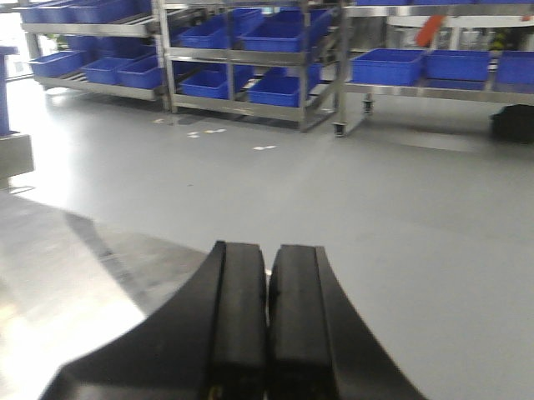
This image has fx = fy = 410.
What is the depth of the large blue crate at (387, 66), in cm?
260.3
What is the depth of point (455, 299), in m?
1.392
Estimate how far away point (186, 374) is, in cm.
6.6
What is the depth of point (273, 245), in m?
1.695
